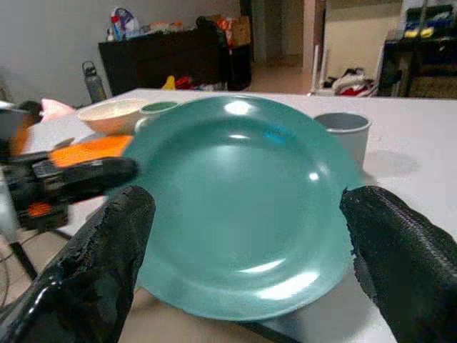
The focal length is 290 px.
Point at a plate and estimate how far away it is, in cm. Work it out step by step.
Location: (243, 208)
Opposite edges: (234, 93), (259, 319)
Apparent span = √((259 - 234)² + (319 - 93)²) = 227 px
Physical span ≈ 20.5 cm
Depth = focal length × physical span / apparent span = 290 × 20.5 / 227 = 26.2 cm
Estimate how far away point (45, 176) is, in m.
0.22
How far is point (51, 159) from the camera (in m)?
0.24
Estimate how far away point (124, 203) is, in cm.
8.4
